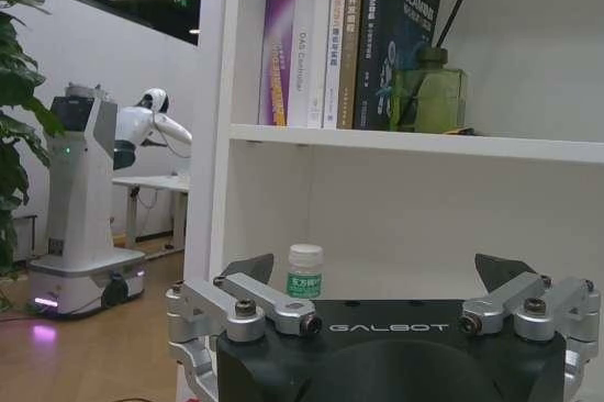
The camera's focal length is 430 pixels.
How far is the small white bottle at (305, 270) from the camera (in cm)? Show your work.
Actual span ≈ 3.8 cm
Edges: (289, 270), (321, 271)
Span in pixels = √((321 - 289)² + (271 - 270)²) = 32 px
Distance = focal length × actual span / span in pixels = 430 × 3.8 / 32 = 51.1 cm
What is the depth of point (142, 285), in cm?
289.5
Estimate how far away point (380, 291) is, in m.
0.703
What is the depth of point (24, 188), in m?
2.043
